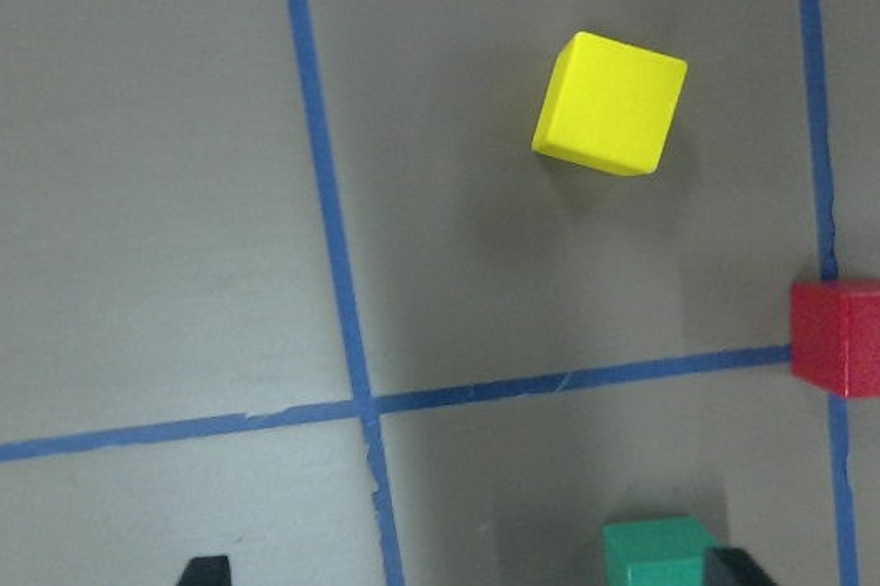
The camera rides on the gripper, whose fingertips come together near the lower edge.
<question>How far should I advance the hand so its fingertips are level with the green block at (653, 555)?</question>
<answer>Looks like 19.4 cm.</answer>
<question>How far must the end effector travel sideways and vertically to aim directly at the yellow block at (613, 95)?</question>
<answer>7.6 cm right and 12.2 cm up.</answer>
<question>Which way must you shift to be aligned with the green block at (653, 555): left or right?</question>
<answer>Going by the photo, right.</answer>
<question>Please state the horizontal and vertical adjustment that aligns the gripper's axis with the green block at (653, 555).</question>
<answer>It's 10.5 cm right and 8.8 cm down in the gripper's frame.</answer>
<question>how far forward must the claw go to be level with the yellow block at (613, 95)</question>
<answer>Approx. 18.3 cm.</answer>
